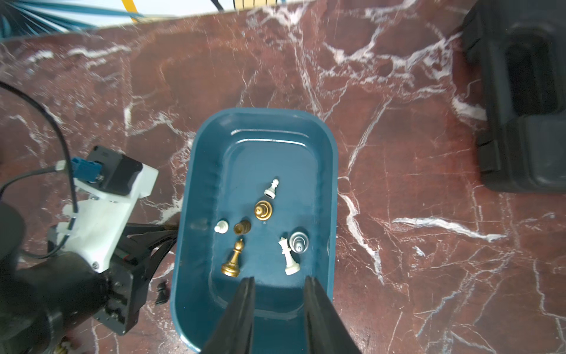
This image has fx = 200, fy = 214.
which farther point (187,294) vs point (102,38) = Point (102,38).
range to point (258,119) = 24 cm.
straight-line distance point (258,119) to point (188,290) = 20 cm.
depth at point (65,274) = 15 cm.
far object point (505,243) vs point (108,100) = Point (108,100).
